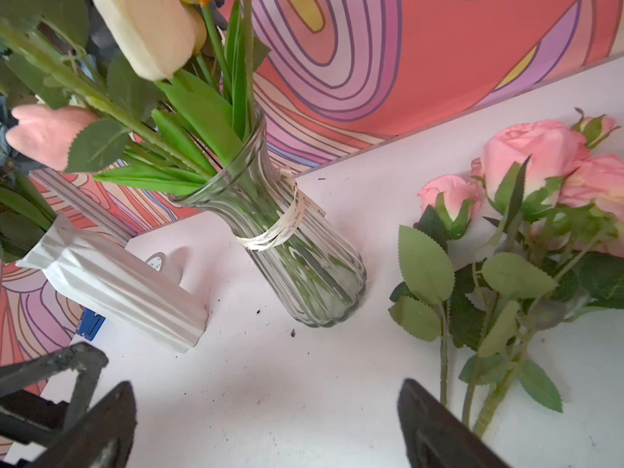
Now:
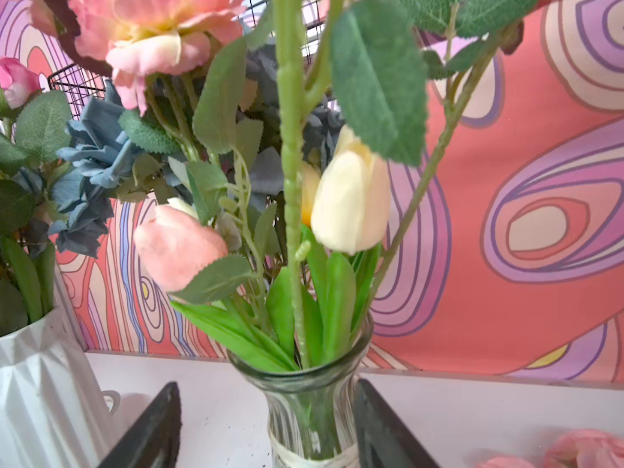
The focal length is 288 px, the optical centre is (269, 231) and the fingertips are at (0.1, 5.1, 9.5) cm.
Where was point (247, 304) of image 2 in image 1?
[151, 152]
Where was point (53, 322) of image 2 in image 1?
[62, 225]
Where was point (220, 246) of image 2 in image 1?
[82, 119]
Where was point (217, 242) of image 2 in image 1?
[78, 117]
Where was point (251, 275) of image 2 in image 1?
[127, 130]
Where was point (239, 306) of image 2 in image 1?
[142, 157]
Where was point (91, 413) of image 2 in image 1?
[130, 269]
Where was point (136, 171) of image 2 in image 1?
out of view
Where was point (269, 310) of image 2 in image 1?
[175, 148]
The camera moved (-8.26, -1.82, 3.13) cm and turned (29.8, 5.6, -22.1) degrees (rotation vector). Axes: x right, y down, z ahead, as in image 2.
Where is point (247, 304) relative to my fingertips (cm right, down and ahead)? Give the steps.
Same point in image 1: (151, 152)
Lens distortion: small
Without the rotation = (151, 152) rotated by (-29.8, -5.6, 22.1) degrees = (133, 257)
Shift in x = 133 - 247 = -114 px
Pixels from centre = 133 - 269 = -136 px
Depth = (focal length * move right - pixels from centre * move ahead) / shift = (288 * (-8.26) - (-136) * 3.13) / (-114) = (-2378.88 - (-425.68)) / (-114) = -1953.2 / (-114) = 17.1 cm
Right of the camera: about -1.3 cm
Down from the camera: about 4.1 cm
From the fingertips = (right, down, depth) - fingertips = (-1.3, 4.1, 17.1) - (0.1, 5.1, 9.5) = (-1.4, -1.0, 7.6) cm
Is that point where the fingertips would close? no
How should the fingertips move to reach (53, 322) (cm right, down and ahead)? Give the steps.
Same point in image 1: (62, 225)
Lens distortion: small
Without the rotation = (62, 225) rotated by (-29.8, -5.6, 22.1) degrees = (-8, 288)
Shift in x = -8 - 53 = -61 px
Pixels from centre = -8 - 269 = -277 px
Depth = (focal length * move right - pixels from centre * move ahead) / shift = (288 * (-8.26) - (-277) * 3.13) / (-61) = (-2378.88 - (-867.01)) / (-61) = -1511.87 / (-61) = 24.8 cm
Right of the camera: about -18.6 cm
Down from the camera: about 7.3 cm
From the fingertips = (right, down, depth) - fingertips = (-18.6, 7.3, 24.8) - (0.1, 5.1, 9.5) = (-18.7, 2.2, 15.3) cm
Is that point where the fingertips would close? no
